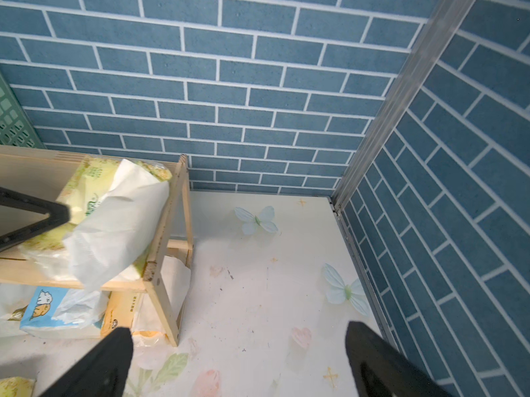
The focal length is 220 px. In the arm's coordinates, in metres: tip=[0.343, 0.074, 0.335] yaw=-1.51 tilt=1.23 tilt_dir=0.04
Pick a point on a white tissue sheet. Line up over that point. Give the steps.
White tissue sheet: at (111, 237)
Where the gripper would land: below the picture
Error right in the picture ≈ -0.099 m
Error up in the picture ≈ 0.082 m
Picture right, in the arm's axes = (cos(yaw), sin(yaw)) = (cos(-1.51), sin(-1.51)) = (0.061, -0.998)
Picture up, in the arm's axes = (-sin(yaw), cos(yaw)) = (0.998, 0.061)
Move = error right × picture right + error up × picture up = -0.099 × (0.061, -0.998) + 0.082 × (0.998, 0.061) = (0.076, 0.104) m
New position = tip + move = (0.343, 0.074) + (0.076, 0.104) = (0.419, 0.178) m
Distance to move = √(0.076² + 0.104²) = 0.129 m
Lined up to begin with (within 0.02 m)? 0.129 ≥ 0.02, so no
